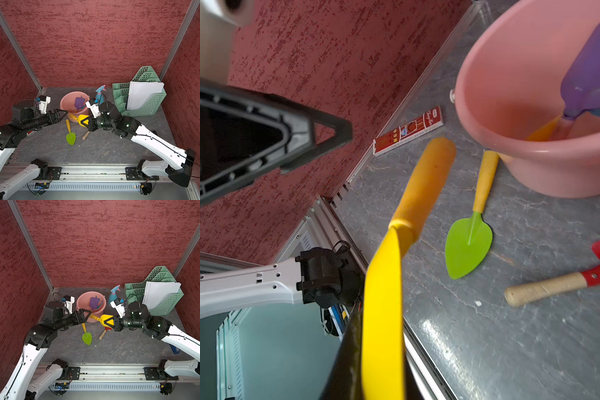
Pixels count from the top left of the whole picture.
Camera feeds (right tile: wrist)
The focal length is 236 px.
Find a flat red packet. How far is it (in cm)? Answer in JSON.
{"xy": [409, 130], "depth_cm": 57.2}
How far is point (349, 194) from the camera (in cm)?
64.9
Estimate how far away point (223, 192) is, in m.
0.124
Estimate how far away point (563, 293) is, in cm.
30.3
